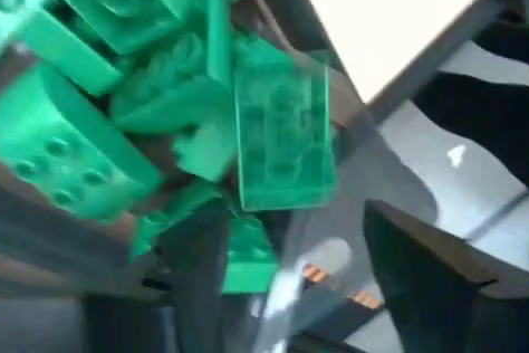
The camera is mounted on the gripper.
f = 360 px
1. left or right to line up w/ the green studded plastic brick at x=38, y=114? Answer in a sentence.
The green studded plastic brick at x=38, y=114 lies to the gripper's left.
2. How far does the hand have to reach forward to get level with the green studded plastic brick at x=38, y=114? Answer in a sentence.
To be level with the green studded plastic brick at x=38, y=114, the gripper must still advance 1.5 cm.
3. wrist camera: gripper needs up or down to point at the green studded plastic brick at x=38, y=114? Answer in a sentence.
To face the green studded plastic brick at x=38, y=114 head-on, the arm should shift in its camera frame up.
